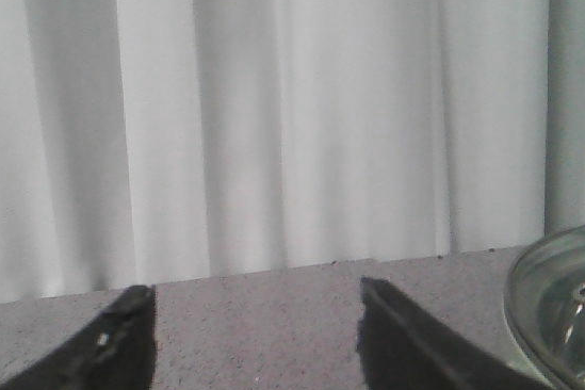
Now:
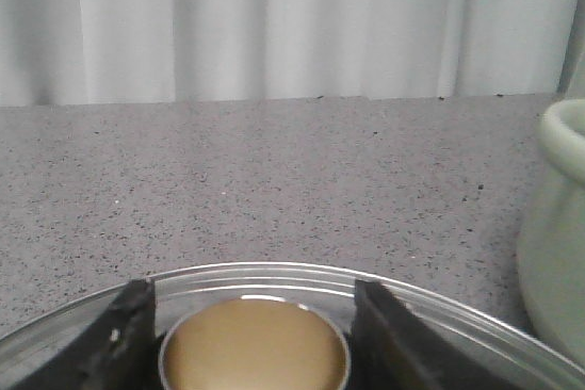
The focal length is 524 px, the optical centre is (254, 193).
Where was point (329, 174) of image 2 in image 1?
[345, 351]
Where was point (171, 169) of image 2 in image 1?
[211, 355]
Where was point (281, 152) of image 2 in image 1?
[303, 329]
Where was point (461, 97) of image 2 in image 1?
[457, 254]
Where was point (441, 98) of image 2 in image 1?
[440, 257]
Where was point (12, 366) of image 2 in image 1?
out of view
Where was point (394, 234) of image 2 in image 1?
out of view
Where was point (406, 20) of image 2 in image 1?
[399, 197]
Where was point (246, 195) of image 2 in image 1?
[276, 380]
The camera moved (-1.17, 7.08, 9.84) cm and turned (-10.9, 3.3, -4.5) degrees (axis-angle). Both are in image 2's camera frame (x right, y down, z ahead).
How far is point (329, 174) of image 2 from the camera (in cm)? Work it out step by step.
Same point in image 1: (345, 351)
Lens distortion: small
With the camera's turn undone = (345, 351) rotated by (10.9, -3.3, 4.5) degrees = (303, 251)
Parallax in y = 251 - 174 = 77 px
Pixels from centre = 251 - 193 = 58 px
Depth = (focal length × move down - pixels from centre × move ahead) / parallax = (524 × 7.08 - 58 × 9.84) / 77 = (3709.92 - 570.72) / 77 = 3139.2 / 77 = 40.8 cm
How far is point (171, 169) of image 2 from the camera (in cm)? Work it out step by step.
Same point in image 1: (211, 355)
Lens distortion: small
With the camera's turn undone = (211, 355) rotated by (10.9, -3.3, 4.5) degrees = (174, 247)
Parallax in y = 247 - 169 = 78 px
Pixels from centre = 247 - 193 = 54 px
Depth = (focal length × move down - pixels from centre × move ahead) / parallax = (524 × 7.08 - 54 × 9.84) / 78 = (3709.92 - 531.36) / 78 = 3178.56 / 78 = 40.8 cm
